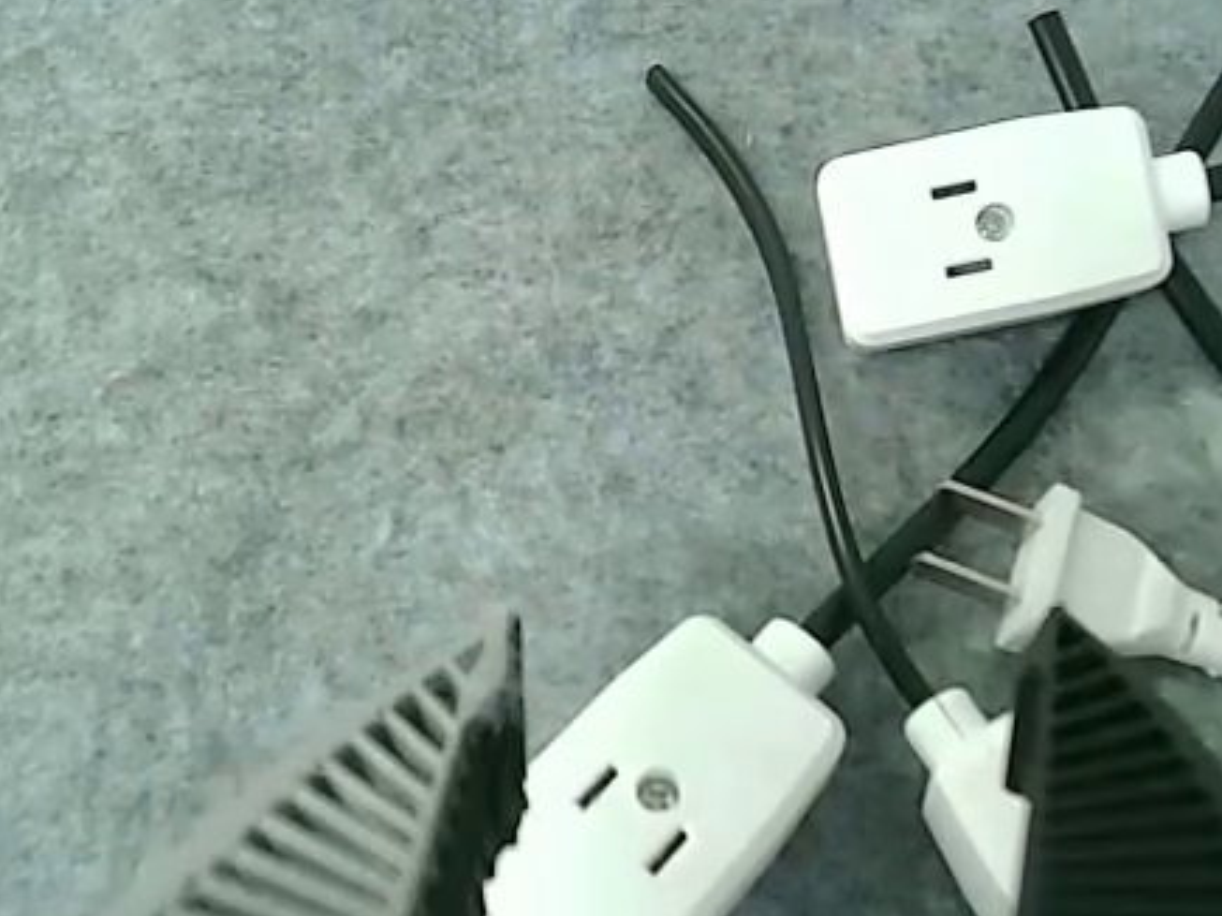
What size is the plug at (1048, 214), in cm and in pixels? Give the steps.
Actual span ≈ 5.7 cm
Endpoints: (830, 259), (1207, 182)
Apparent span = sqrt((1207 - 830)^2 + (259 - 182)^2) = 385 px
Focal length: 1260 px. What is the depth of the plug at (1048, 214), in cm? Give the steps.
Distance from the camera = focal length * actual span / apparent span = 1260 * 5.7 / 385 = 18.7 cm
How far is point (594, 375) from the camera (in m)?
0.214
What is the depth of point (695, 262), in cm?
22.1
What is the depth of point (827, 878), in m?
0.176
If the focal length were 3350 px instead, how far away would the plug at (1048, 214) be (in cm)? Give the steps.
Distance from the camera = focal length * actual span / apparent span = 3350 * 5.7 / 385 = 49.6 cm
